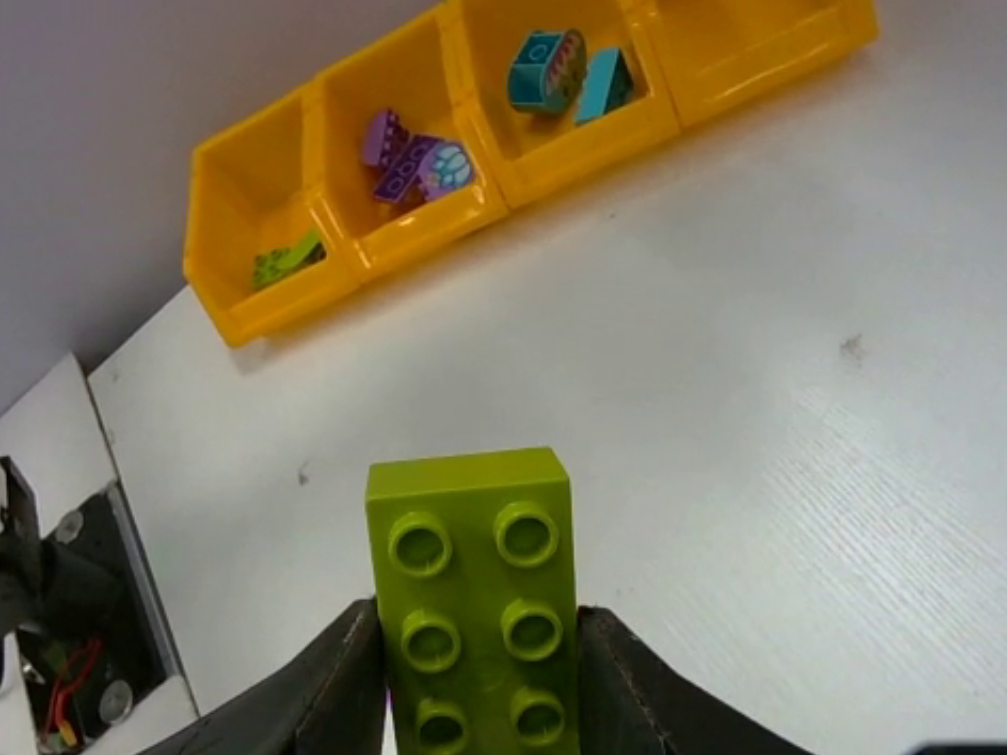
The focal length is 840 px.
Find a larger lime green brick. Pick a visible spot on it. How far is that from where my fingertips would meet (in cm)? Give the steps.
Where the fingertips would meet: pixel (481, 622), depth ≈ 14.9 cm
Larger lime green brick: pixel (472, 529), depth ≈ 12.8 cm
Forward = object depth − fingertip depth = 12.8 − 14.9 = -2.1 cm
Right of the fingertips ≈ -0.1 cm
Down from the fingertips ≈ -1.7 cm
Distance = √(forward² + right² + down²) = √((-2.1)² + (-0.1)² + (-1.7)²) = 2.7 cm
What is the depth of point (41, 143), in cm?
65.4
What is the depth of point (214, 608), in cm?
57.3
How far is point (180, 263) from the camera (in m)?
0.774
